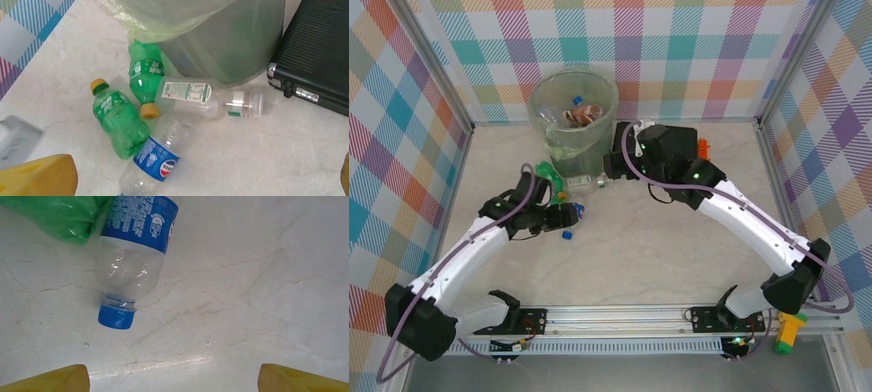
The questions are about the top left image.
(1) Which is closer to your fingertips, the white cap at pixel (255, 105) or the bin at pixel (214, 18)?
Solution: bin
